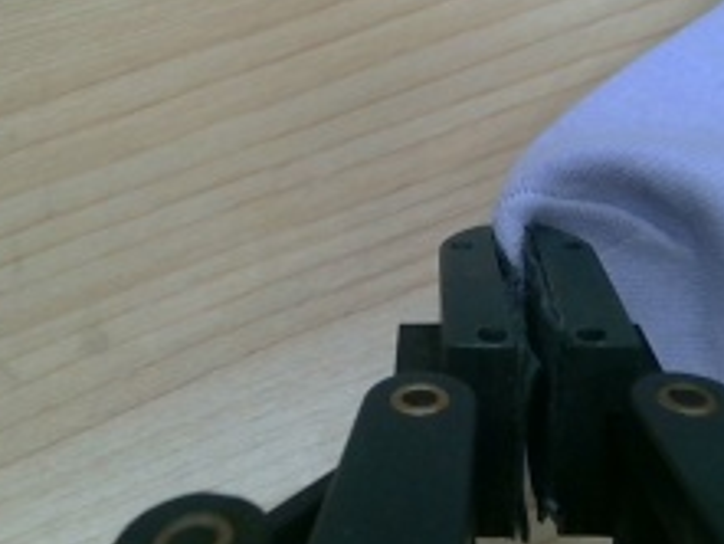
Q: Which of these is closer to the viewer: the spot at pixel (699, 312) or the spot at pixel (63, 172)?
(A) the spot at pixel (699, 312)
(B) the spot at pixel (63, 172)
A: (A)
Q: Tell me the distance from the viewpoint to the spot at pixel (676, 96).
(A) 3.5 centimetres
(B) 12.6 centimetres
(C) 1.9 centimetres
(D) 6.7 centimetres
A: (B)
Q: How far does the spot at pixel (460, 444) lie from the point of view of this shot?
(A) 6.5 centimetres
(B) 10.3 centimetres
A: (A)
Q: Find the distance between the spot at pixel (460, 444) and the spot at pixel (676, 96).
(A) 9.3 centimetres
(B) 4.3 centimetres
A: (A)
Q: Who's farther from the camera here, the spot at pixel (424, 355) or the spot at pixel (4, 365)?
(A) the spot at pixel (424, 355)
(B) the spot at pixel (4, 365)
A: (B)
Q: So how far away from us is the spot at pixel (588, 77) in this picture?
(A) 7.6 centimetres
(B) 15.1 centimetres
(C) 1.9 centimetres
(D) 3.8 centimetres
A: (B)
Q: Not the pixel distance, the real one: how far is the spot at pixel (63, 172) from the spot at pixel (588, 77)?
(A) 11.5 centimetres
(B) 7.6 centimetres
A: (A)
